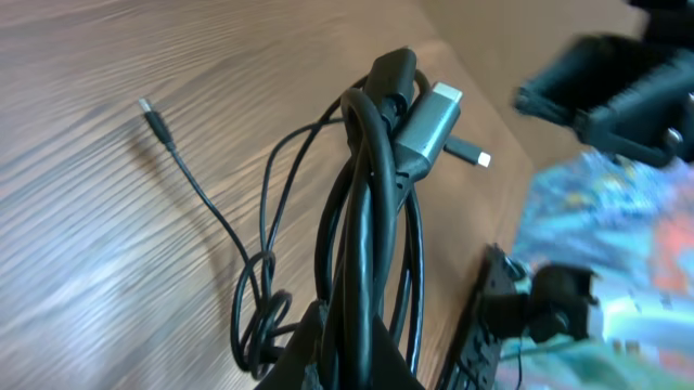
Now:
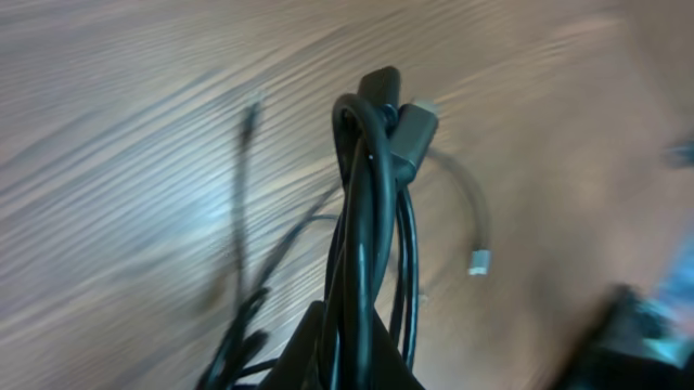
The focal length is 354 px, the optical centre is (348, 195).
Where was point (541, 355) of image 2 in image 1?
[445, 315]
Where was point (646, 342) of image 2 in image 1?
[516, 284]
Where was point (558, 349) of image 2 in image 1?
[457, 307]
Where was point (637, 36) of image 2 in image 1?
[461, 56]
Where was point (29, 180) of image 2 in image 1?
out of view
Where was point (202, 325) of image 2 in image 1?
[132, 358]
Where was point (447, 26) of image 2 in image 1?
[316, 55]
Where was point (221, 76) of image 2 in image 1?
[111, 112]
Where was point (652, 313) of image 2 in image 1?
[514, 263]
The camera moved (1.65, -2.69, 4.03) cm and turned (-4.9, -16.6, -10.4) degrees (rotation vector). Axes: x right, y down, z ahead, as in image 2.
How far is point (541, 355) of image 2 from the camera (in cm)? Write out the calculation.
In image 1: (445, 315)
Lens distortion: small
With the camera's turn undone = (445, 315) rotated by (4.9, 16.6, 10.4) degrees = (539, 321)
Parallax in y = 321 − 355 = -34 px
Pixels from centre = 321 − 195 = 126 px
Depth = (focal length × move down − pixels from centre × move ahead) / parallax = (354 × (-2.69) − 126 × 4.03) / (-34) = (-952.26 − 507.78) / (-34) = -1460.04 / (-34) = 42.9 cm
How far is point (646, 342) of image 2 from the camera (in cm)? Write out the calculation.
In image 1: (516, 284)
Lens distortion: small
With the camera's turn undone = (516, 284) rotated by (4.9, 16.6, 10.4) degrees = (638, 311)
Parallax in y = 311 − 342 = -31 px
Pixels from centre = 311 − 195 = 116 px
Depth = (focal length × move down − pixels from centre × move ahead) / parallax = (354 × (-2.69) − 116 × 4.03) / (-31) = (-952.26 − 467.48) / (-31) = -1419.74 / (-31) = 45.8 cm
